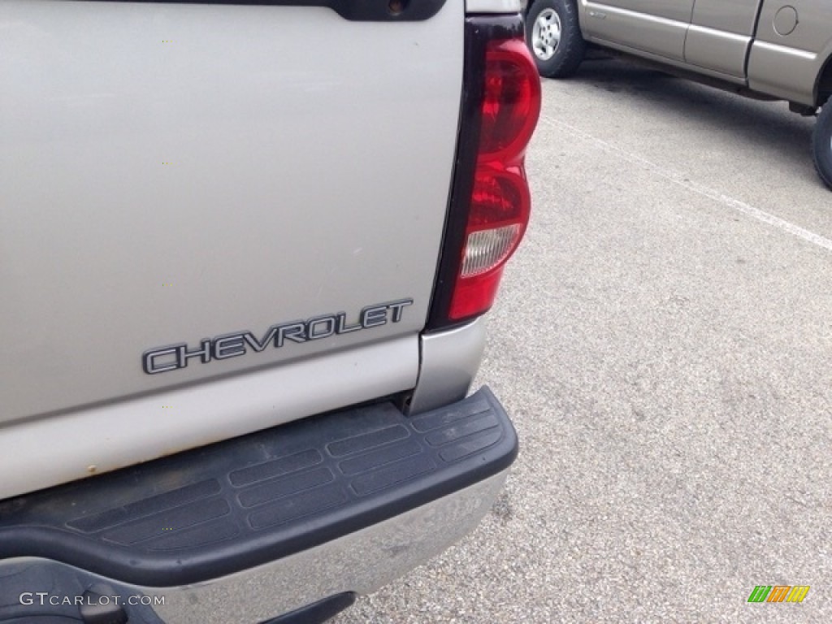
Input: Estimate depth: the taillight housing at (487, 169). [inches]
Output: Roughly 71.1 inches.
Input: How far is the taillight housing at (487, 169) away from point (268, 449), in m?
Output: Roughly 0.523 meters.
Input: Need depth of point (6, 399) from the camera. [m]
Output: Roughly 1.596 meters.
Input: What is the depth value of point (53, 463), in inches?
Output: Roughly 64.7 inches.
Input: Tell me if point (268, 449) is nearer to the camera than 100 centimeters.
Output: No.
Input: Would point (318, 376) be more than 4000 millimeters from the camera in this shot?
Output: No.
